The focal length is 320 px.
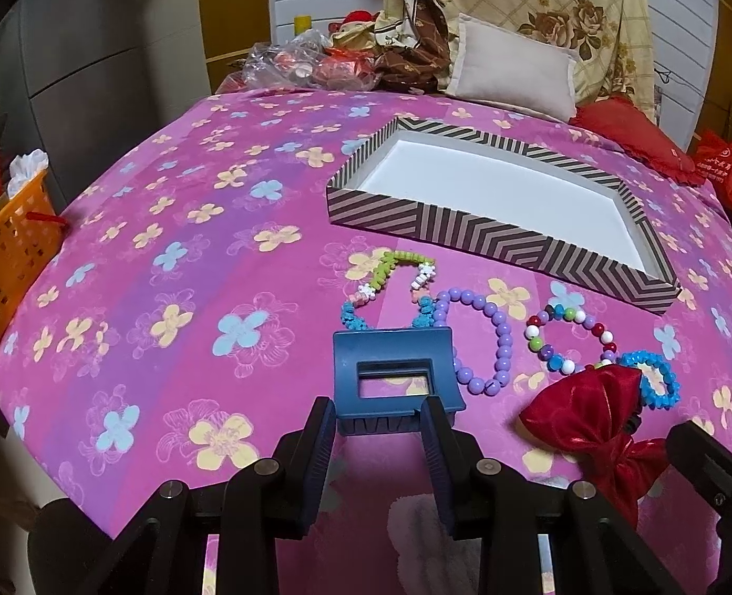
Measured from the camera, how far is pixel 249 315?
0.716 ft

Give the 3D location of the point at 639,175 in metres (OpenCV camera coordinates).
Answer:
(0.558, -0.271, 0.455)

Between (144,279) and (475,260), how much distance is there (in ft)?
0.968

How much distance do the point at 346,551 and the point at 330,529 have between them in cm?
1.4

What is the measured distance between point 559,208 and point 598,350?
7.68 inches

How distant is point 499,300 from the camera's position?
0.730ft

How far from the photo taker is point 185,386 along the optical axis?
18.0cm

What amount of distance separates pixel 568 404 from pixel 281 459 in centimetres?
13.3

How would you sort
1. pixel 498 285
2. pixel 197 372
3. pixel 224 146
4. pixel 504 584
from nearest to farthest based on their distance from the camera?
pixel 504 584
pixel 197 372
pixel 498 285
pixel 224 146

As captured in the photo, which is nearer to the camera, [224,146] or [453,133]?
[453,133]

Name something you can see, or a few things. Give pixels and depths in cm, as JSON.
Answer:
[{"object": "hair clip", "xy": [398, 386], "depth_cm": 18.0}]

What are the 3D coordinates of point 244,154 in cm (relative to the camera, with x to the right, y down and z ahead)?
(-18.0, -21.3, 42.3)

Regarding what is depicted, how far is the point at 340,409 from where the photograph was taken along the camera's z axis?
146mm

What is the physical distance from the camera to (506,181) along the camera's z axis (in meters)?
0.347

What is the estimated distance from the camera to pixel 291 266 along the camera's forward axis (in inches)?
9.83

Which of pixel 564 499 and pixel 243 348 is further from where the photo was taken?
pixel 243 348

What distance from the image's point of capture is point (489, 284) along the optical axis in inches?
9.20

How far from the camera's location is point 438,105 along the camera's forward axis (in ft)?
1.918
